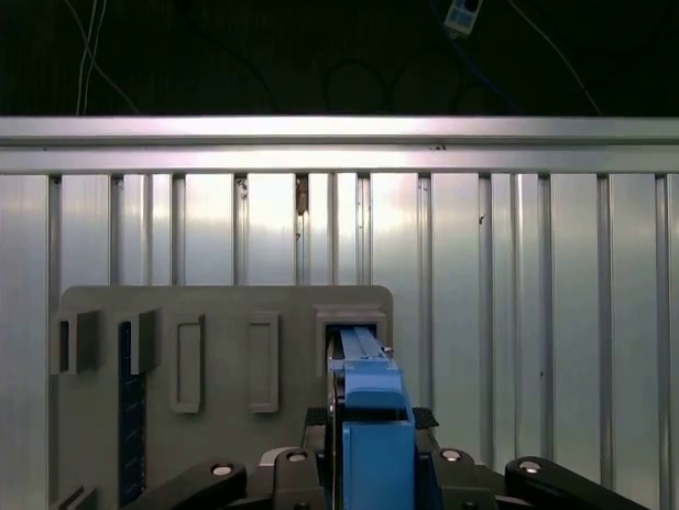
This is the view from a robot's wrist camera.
How far are the spot at x=672, y=72 and the spot at x=678, y=369 from each other?
Options: 1.215 meters | 2.584 meters | 5.494 meters
Answer: 1.215 meters
Checking: how far is the spot at x=11, y=353 from my camera right now?
Options: 0.278 meters | 0.129 meters
Answer: 0.278 meters
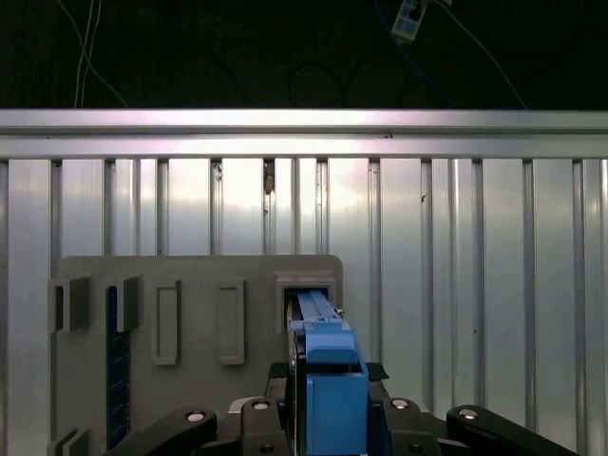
How far are the spot at x=433, y=80 and the spot at x=578, y=415 from each other?
Options: 0.315 meters | 0.573 meters | 1.045 meters
Answer: 1.045 meters
Checking: how far is the spot at x=88, y=328 from my camera right now?
Options: 0.270 meters | 0.184 meters
Answer: 0.270 meters
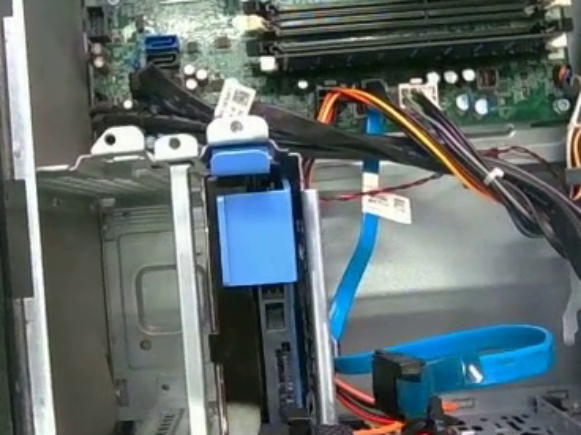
How far are the spot at x=218, y=319 and the spot at x=517, y=8 from each other?
Options: 0.389 meters | 0.648 meters | 0.234 meters | 1.078 meters
Answer: 0.234 meters
Checking: how far is the spot at x=466, y=404 from my camera right now?
Options: 0.338 meters | 0.208 meters
Answer: 0.338 meters
